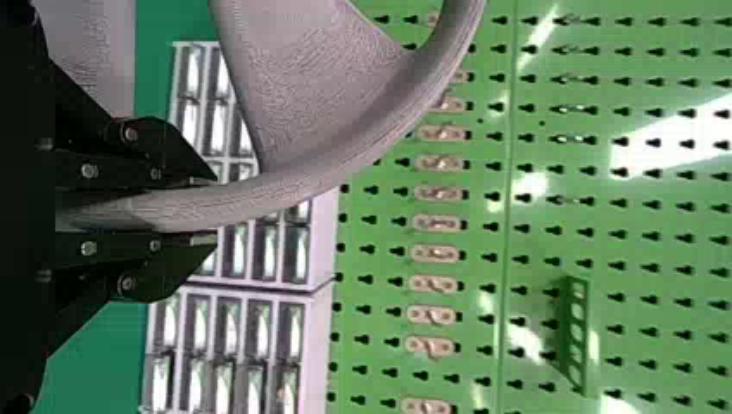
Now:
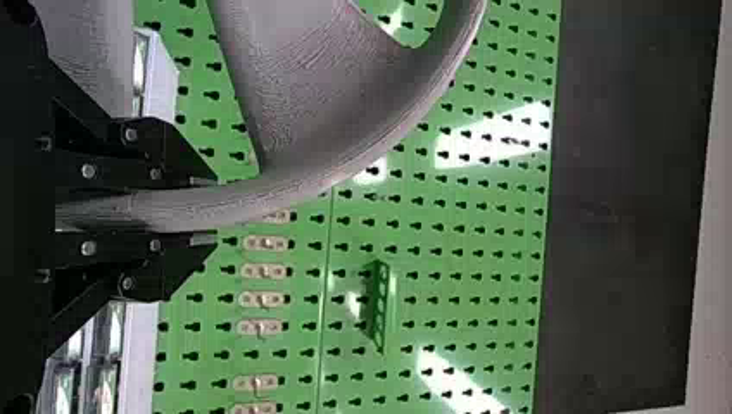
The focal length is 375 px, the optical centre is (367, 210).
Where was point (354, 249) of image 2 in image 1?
[537, 262]
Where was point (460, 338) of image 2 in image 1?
[696, 388]
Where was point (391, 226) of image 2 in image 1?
[584, 235]
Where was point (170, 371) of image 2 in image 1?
[341, 383]
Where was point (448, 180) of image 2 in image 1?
[662, 175]
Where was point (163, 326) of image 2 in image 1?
[334, 336]
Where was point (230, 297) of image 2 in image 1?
[398, 311]
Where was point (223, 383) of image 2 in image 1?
[392, 403]
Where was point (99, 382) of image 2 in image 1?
[282, 383]
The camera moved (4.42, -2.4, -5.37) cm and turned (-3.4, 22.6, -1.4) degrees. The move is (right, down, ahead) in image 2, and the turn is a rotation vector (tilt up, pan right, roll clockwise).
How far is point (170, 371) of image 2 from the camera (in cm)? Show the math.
Same point in image 1: (341, 383)
Lens distortion: small
Without the rotation = (341, 383) rotated by (3.4, -22.6, 1.4) degrees = (178, 372)
Shift in x = 178 - 170 = 8 px, too small to triangulate
Depth: about 61.3 cm
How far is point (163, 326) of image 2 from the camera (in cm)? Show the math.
Same point in image 1: (334, 336)
Lens distortion: small
Without the rotation = (334, 336) rotated by (3.4, -22.6, 1.4) degrees = (170, 323)
Shift in x = 170 - 163 = 7 px, too small to triangulate
Depth: about 62.0 cm
